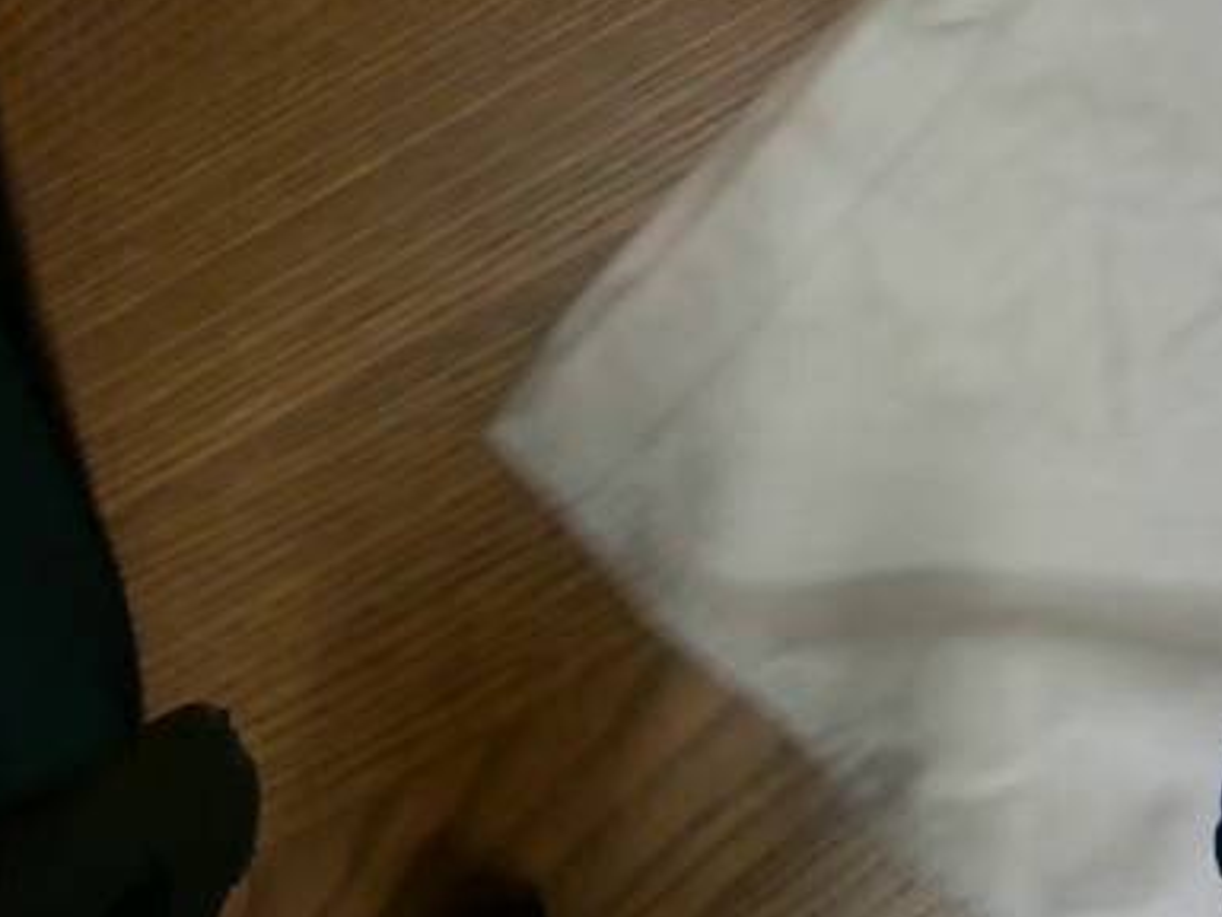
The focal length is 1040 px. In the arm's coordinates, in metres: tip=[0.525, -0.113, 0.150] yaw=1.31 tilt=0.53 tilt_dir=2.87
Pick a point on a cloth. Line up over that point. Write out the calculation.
Cloth: pixel (1134, 405)
Spot straight below the gripper: (729, 585)
Gap right in the image: about 0.098 m
Gap up in the image: about 0.044 m
Image right, in the arm's axes = (cos(yaw), sin(yaw)) = (cos(1.31), sin(1.31)) = (0.258, 0.966)
Image up, in the arm's axes = (-sin(yaw), cos(yaw)) = (-0.966, 0.258)
Move = gap right * image right + gap up * image up = 0.098 * (0.258, 0.966) + 0.044 * (-0.966, 0.258) = (-0.017, 0.106) m
Target = tip + move = (0.525, -0.113) + (-0.017, 0.106) = (0.508, -0.007) m
Length of the move = sqrt((-0.017)^2 + 0.106^2) = 0.107 m
Lined up already (within 0.02 m)? 0.107 >= 0.02, so no
